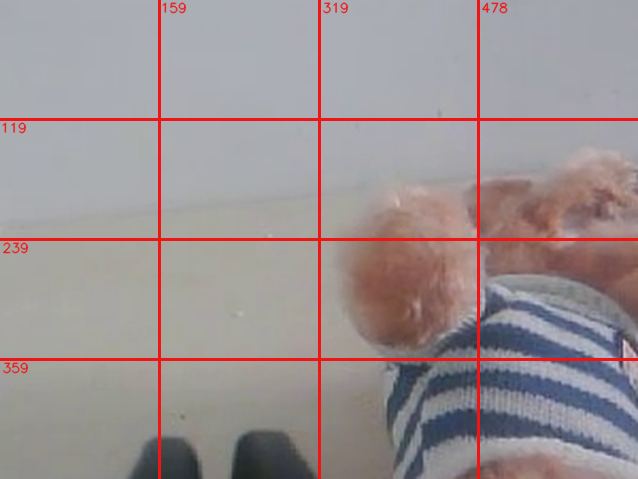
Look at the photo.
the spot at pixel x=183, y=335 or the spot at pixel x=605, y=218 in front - The spot at pixel x=605, y=218.
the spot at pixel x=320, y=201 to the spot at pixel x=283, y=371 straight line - 23.2 centimeters.
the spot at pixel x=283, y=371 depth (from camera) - 54.1 centimeters.
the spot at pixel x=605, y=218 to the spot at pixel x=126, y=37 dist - 38.2 centimeters.
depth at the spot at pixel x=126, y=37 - 69.4 centimeters.
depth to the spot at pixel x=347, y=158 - 75.4 centimeters.
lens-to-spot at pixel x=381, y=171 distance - 76.1 centimeters.
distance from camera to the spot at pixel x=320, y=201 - 75.1 centimeters.
